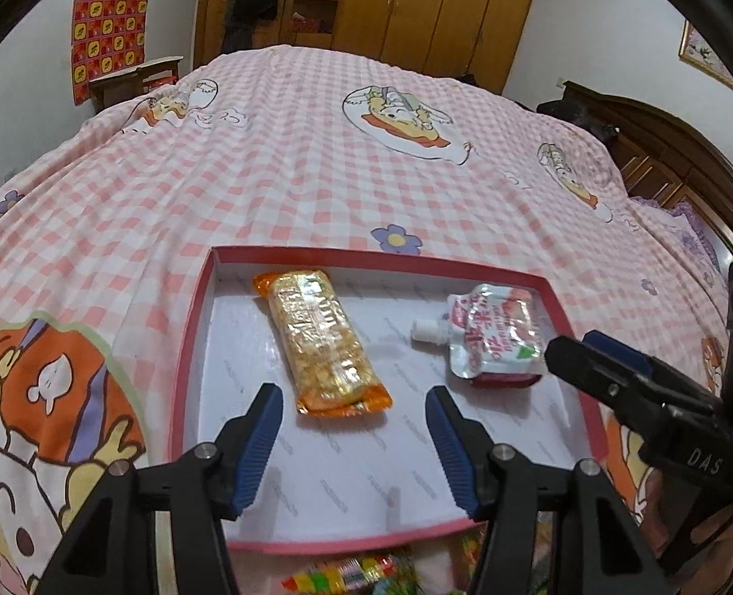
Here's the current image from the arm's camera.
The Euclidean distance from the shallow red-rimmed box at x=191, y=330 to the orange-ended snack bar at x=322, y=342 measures 7.5 cm.
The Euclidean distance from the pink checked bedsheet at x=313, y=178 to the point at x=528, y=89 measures 272.5 cm.
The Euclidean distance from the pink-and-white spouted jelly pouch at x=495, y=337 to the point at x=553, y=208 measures 47.8 cm.
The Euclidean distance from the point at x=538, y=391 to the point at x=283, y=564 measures 21.6 cm.
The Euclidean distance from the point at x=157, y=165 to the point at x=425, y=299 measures 36.0 cm.
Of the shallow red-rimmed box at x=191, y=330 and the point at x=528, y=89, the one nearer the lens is the shallow red-rimmed box at x=191, y=330.
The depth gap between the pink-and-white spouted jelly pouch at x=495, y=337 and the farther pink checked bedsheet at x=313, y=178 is 14.0 cm.
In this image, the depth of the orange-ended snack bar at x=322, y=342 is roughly 16.9 cm.
